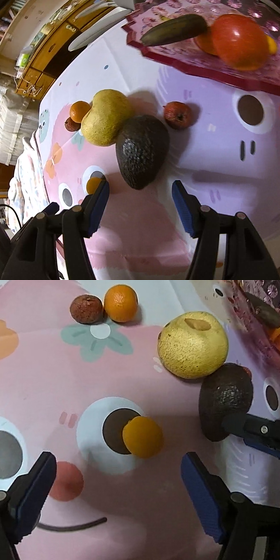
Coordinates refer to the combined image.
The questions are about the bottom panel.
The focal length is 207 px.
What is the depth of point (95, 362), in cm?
19.3
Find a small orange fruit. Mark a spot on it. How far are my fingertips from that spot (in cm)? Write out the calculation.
Where the fingertips would meet: pixel (116, 456), depth: about 13.1 cm
Small orange fruit: pixel (142, 438), depth: about 15.9 cm
Forward = object depth - fingertip depth = 15.9 - 13.1 = 2.8 cm
Right of the fingertips: about 2.0 cm
Down from the fingertips: about -0.7 cm
Total distance = sqrt(forward^2 + right^2 + down^2) = sqrt(2.8^2 + 2.0^2 + (-0.7)^2) = 3.5 cm
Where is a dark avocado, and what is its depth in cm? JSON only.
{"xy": [225, 395], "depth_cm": 16.9}
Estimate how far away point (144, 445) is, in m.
0.159
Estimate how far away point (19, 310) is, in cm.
18.6
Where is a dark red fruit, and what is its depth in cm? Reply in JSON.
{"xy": [86, 308], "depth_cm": 18.1}
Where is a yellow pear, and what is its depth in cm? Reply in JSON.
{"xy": [191, 349], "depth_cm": 16.1}
